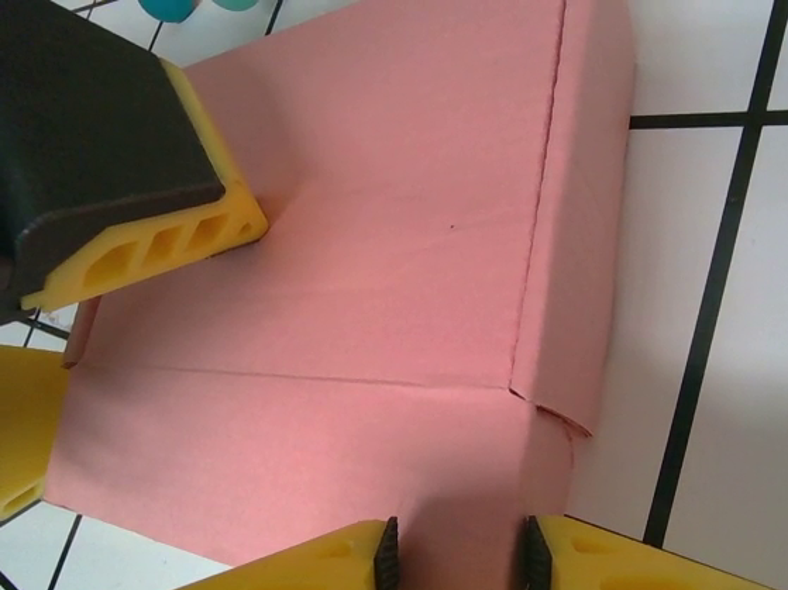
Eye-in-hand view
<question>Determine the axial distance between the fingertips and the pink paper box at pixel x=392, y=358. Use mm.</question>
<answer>About 29mm</answer>
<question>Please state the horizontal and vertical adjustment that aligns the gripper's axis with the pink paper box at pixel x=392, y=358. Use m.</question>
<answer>Left by 0.014m and up by 0.021m</answer>
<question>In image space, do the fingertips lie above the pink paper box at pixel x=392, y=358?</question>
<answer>No</answer>
